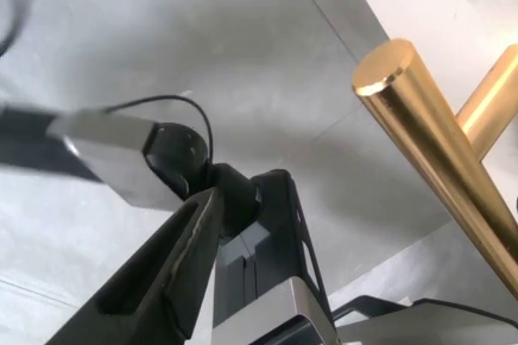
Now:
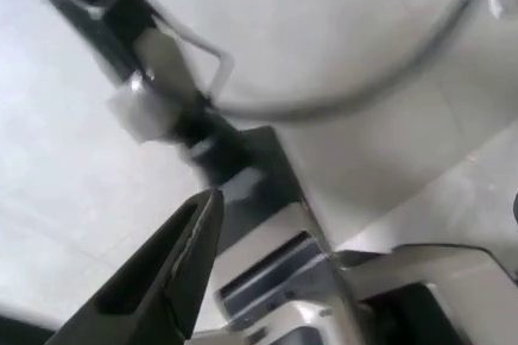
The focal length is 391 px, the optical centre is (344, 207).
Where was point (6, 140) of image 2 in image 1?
[16, 211]
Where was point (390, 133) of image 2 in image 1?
[393, 184]
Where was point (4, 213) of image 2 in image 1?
[25, 266]
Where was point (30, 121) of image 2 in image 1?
[33, 195]
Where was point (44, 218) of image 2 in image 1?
[59, 269]
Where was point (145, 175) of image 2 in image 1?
[142, 234]
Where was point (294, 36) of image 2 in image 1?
[276, 101]
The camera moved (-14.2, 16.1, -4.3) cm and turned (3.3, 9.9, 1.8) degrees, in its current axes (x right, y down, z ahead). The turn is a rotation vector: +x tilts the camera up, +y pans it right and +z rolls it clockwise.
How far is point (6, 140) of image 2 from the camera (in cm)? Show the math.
Same point in image 1: (16, 211)
Lens distortion: small
Corrected for the turn = (16, 211) rotated by (-3.3, -9.9, -1.8) degrees = (-121, 250)
Shift in x = -121 - 6 = -127 px
Pixels from centre = -121 - 344 = -465 px
Depth = (focal length × move right - pixels from centre × move ahead) / shift = (391 × (-14.2) - (-465) × (-4.3)) / (-127) = (-5552.2 - 1999.5) / (-127) = -7551.7 / (-127) = 59.5 cm
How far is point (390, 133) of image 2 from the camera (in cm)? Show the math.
Same point in image 1: (393, 184)
Lens distortion: small
Corrected for the turn = (393, 184) rotated by (-3.3, -9.9, -1.8) degrees = (325, 206)
Shift in y = 206 - 133 = 73 px
Pixels from centre = 206 - 207 = -1 px
Depth = (focal length × move down - pixels from centre × move ahead) / shift = (391 × 16.1 - (-1) × (-4.3)) / 73 = (6295.1 - 4.3) / 73 = 6290.8 / 73 = 86.2 cm
